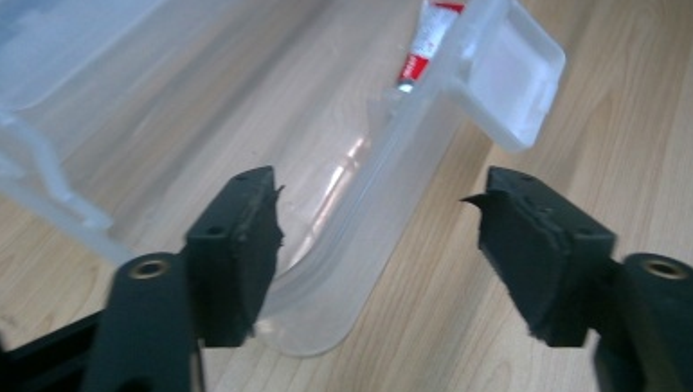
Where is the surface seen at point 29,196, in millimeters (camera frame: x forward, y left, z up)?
(272, 220, -1)

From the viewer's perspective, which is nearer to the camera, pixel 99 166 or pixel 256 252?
pixel 256 252

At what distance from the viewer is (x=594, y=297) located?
2.87 inches

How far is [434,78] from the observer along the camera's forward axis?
0.16 meters

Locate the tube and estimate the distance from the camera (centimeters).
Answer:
(423, 44), 30.2 centimeters

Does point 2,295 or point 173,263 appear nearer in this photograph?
point 173,263

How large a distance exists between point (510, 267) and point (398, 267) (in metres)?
0.12

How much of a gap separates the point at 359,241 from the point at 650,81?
22.8cm

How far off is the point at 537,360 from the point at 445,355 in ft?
0.14

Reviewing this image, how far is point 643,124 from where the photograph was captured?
0.799ft

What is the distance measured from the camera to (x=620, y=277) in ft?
0.22

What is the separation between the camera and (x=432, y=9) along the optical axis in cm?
31.9

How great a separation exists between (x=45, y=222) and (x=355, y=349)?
22.2 cm

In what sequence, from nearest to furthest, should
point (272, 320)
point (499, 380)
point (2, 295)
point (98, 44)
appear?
point (499, 380)
point (272, 320)
point (2, 295)
point (98, 44)

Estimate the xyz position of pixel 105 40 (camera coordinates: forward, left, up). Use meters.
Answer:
(0.357, 0.219, 0.141)

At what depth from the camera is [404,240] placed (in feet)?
0.72

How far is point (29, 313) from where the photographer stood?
0.22m

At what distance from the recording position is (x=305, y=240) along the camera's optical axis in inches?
8.97
